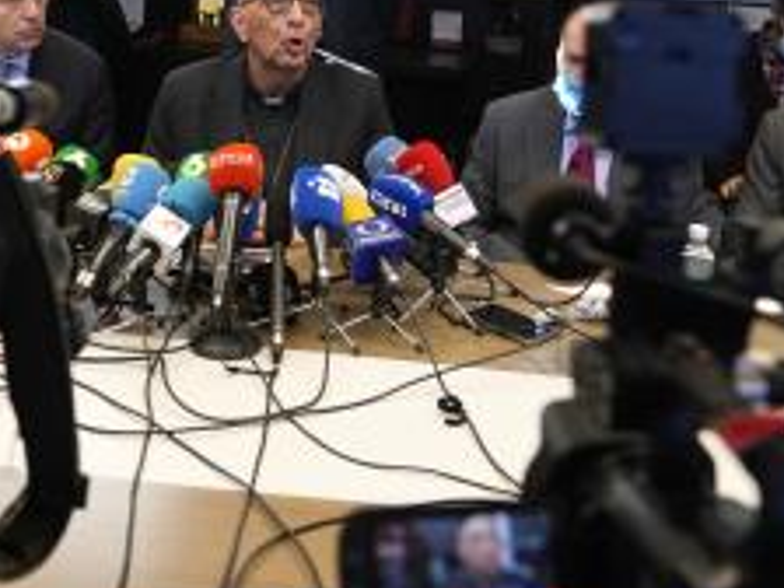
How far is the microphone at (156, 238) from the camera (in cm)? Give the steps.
Edge pixels: (202, 177), (114, 300)
True size across the view ≈ 23.5 cm
Size in pixels = sqrt((202 - 114)^2 + (300 - 177)^2) = 151 px
Focal length ≈ 1200 px
Distance from the camera = focal length * true size / size in pixels = 1200 * 23.5 / 151 = 186.8 cm
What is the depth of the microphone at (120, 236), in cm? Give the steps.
Edge pixels: (140, 154), (112, 302)
True size across the view ≈ 23.8 cm
Size in pixels = sqrt((140 - 112)^2 + (302 - 154)^2) = 151 px
Distance from the camera = focal length * true size / size in pixels = 1200 * 23.8 / 151 = 189.1 cm
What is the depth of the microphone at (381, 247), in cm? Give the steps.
Edge pixels: (377, 216), (377, 283)
True size across the view ≈ 10.5 cm
Size in pixels = 283 - 216 = 67 px
Distance from the camera = focal length * true size / size in pixels = 1200 * 10.5 / 67 = 188.1 cm
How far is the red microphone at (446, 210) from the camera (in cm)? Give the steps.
Edge pixels: (404, 145), (480, 257)
True size across the view ≈ 22.2 cm
Size in pixels = sqrt((480 - 404)^2 + (257 - 145)^2) = 135 px
Distance from the camera = focal length * true size / size in pixels = 1200 * 22.2 / 135 = 197.3 cm
